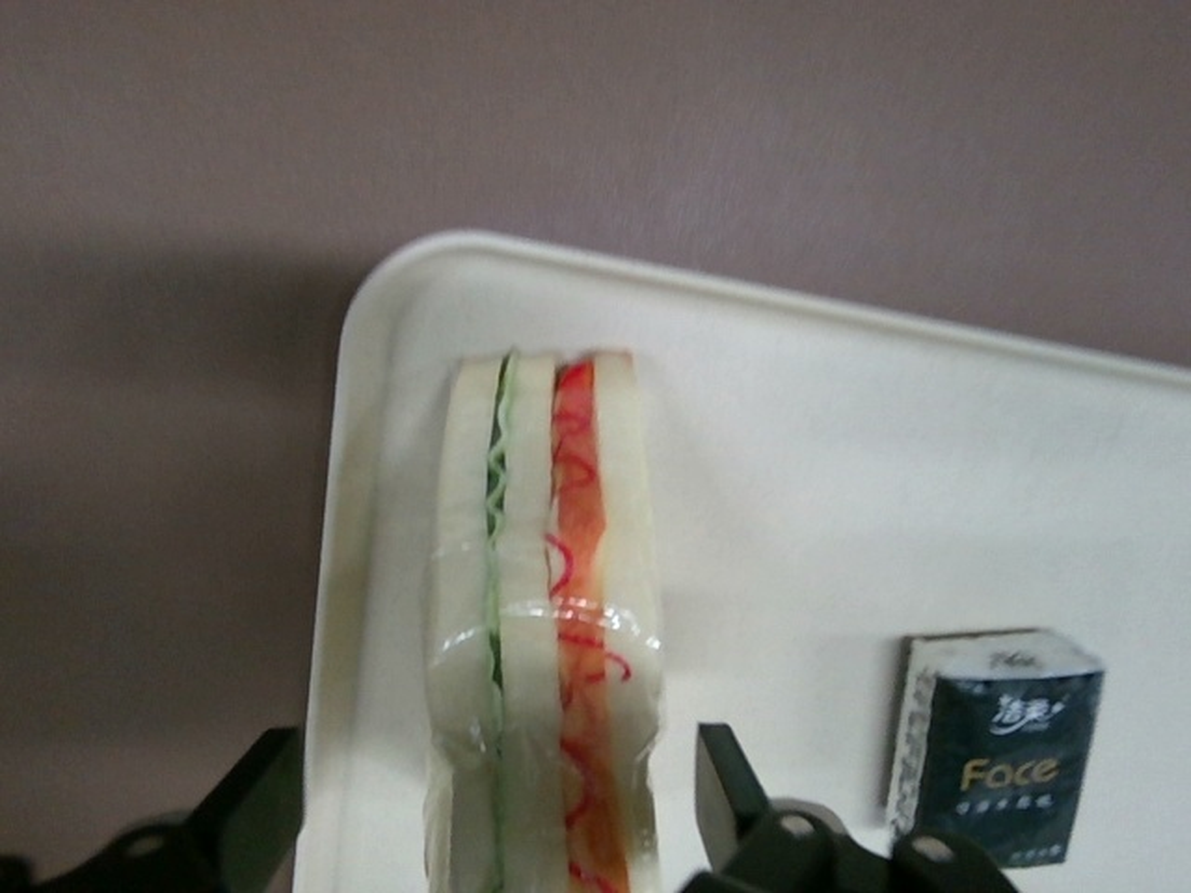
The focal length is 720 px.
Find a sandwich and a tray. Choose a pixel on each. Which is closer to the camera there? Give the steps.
Sandwich: at (546, 614), depth ≈ 13.7 cm
Tray: at (801, 503), depth ≈ 22.0 cm
Depths: 13.7 < 22.0
Closer to the camera: sandwich
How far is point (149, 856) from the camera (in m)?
0.10
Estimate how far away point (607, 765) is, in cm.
14.0
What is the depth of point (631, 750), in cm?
14.0
